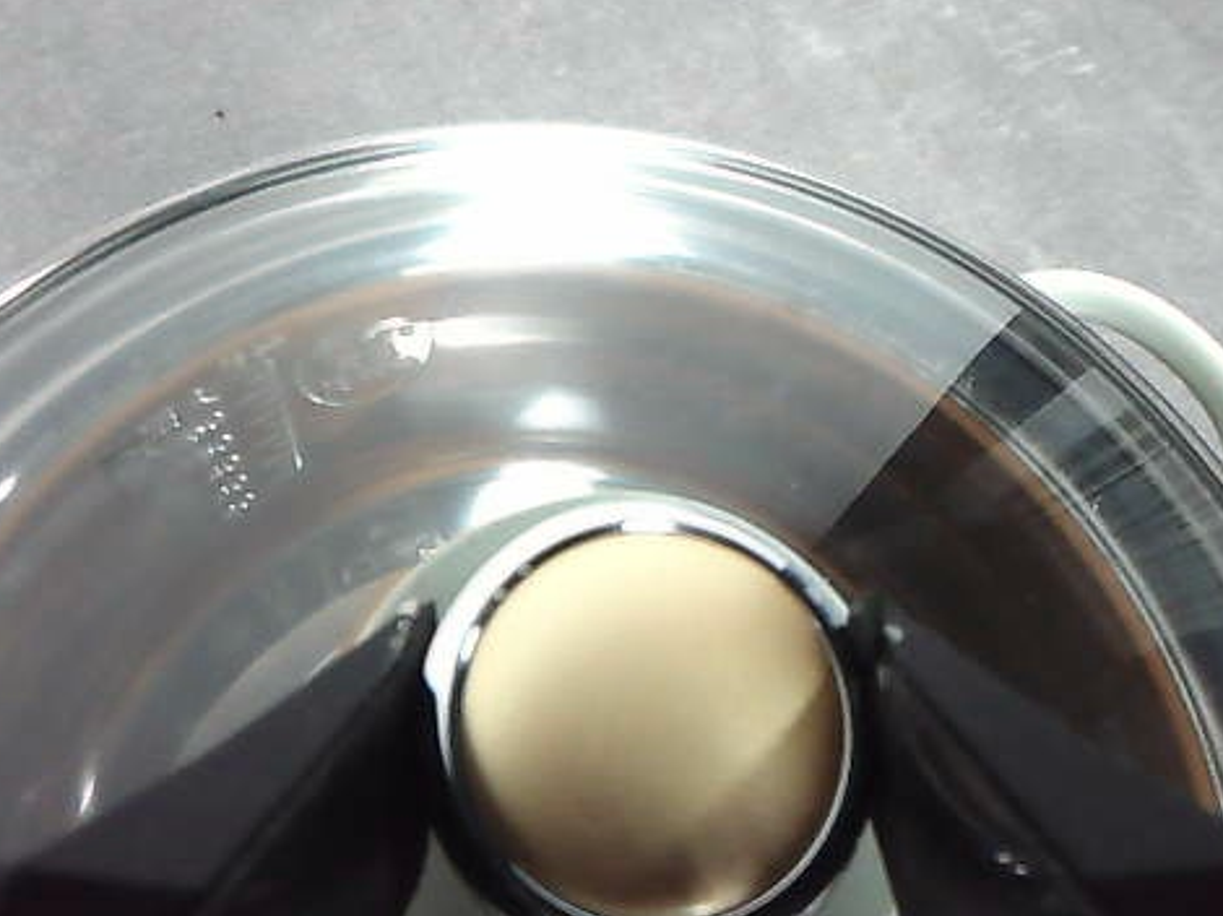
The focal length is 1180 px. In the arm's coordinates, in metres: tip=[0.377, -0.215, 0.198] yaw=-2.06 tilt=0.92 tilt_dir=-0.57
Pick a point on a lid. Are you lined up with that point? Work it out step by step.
Lid: pixel (175, 464)
Where the gripper would land if lowered vertically: (643, 641)
Gap right in the image ≈ -0.074 m
Gap up in the image ≈ 0.050 m
Image right, in the arm's axes = (cos(yaw), sin(yaw)) = (cos(-2.06), sin(-2.06)) = (-0.470, -0.883)
Image up, in the arm's axes = (-sin(yaw), cos(yaw)) = (0.883, -0.470)
Move = gap right · image right + gap up · image up = -0.074 · (-0.470, -0.883) + 0.050 · (0.883, -0.470) = (0.079, 0.042) m
New position = tip + move = (0.377, -0.215) + (0.079, 0.042) = (0.456, -0.173) m
Length of the move = √(0.079² + 0.042²) = 0.089 m
Lined up (within 0.02 m)? 0.089 ≥ 0.02, so no
